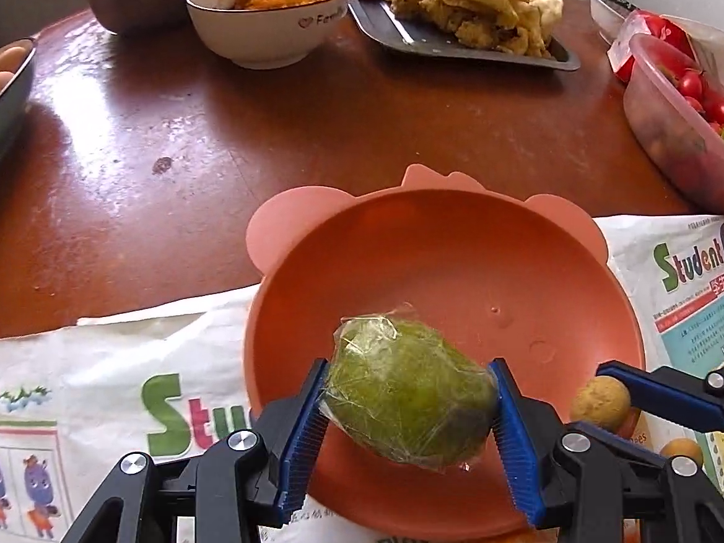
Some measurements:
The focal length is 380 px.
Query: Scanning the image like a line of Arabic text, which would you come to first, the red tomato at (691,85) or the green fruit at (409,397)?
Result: the red tomato
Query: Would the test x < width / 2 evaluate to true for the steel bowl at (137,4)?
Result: yes
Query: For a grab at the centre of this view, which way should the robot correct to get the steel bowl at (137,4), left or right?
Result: left
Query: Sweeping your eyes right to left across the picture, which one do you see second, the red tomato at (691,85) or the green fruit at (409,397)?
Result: the green fruit
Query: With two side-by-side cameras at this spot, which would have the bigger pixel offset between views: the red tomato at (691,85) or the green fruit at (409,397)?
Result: the green fruit
